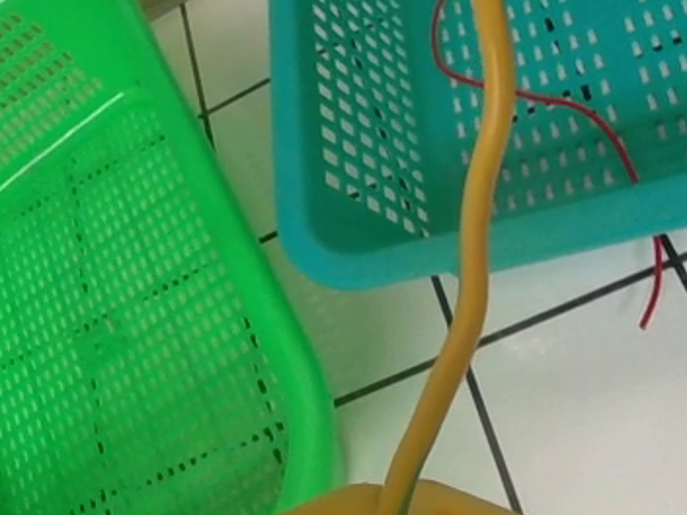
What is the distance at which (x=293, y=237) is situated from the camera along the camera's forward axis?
0.28 metres

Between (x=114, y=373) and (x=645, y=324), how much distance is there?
272 mm

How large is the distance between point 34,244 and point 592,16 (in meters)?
0.35

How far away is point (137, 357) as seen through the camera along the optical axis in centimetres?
41.8

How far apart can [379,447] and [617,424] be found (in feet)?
0.34

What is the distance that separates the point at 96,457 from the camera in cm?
40.5

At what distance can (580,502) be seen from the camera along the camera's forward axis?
30.1 cm

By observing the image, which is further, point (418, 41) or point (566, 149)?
point (418, 41)

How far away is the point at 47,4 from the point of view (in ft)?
1.45

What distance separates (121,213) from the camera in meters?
0.46

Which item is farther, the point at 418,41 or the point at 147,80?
the point at 418,41

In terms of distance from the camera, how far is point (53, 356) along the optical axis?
0.44 metres

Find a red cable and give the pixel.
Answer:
(543,98)

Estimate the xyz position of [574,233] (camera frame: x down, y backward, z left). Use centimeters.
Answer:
(-0.7, -23.2, -7.1)

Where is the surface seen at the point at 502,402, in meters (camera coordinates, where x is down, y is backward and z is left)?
(0.062, -0.328, -0.068)

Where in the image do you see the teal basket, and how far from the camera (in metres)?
[340,215], 0.295 metres

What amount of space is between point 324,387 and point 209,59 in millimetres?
286

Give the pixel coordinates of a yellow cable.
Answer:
(490,139)

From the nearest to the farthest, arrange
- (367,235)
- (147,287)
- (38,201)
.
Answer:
(367,235), (147,287), (38,201)

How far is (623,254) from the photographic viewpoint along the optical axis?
12.92 inches
